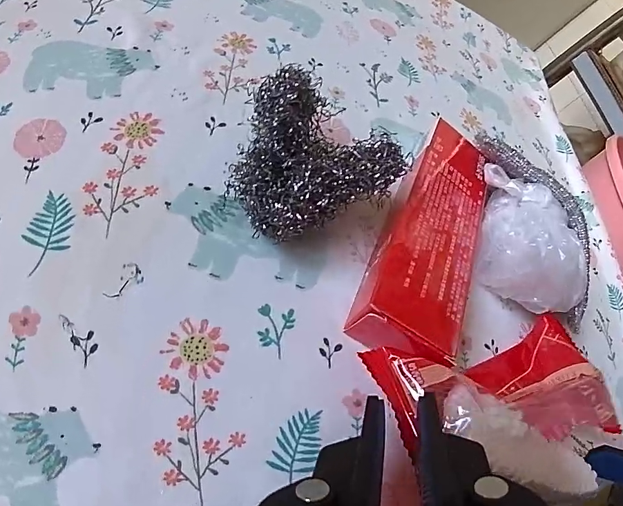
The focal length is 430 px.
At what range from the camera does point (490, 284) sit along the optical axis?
197mm

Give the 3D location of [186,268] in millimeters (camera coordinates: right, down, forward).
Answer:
(-44, 4, 146)

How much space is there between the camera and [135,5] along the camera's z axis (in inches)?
7.69

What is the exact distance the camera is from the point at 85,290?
0.127 meters

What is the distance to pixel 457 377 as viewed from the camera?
0.443ft

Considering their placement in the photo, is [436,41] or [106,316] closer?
[106,316]

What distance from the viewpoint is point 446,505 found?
0.226ft

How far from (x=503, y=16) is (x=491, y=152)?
1.131 metres

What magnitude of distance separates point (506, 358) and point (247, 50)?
209 mm

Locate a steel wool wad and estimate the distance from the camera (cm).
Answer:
[296, 179], 14.6 cm

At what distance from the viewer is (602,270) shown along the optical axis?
11.07 inches

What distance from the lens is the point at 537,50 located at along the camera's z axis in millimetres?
1118

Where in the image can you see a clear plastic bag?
[528, 255]

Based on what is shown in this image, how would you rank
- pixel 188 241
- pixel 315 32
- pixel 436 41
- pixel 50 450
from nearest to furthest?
pixel 50 450 → pixel 188 241 → pixel 315 32 → pixel 436 41

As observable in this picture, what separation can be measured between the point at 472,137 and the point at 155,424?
0.868ft

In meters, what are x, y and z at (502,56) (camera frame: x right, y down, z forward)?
(0.185, -0.211, 0.378)

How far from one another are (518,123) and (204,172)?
0.927ft

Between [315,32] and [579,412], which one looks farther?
[315,32]

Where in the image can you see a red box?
(427,248)

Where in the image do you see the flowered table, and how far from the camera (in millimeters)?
(61, 331), 118 millimeters

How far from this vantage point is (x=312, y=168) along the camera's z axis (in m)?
0.146
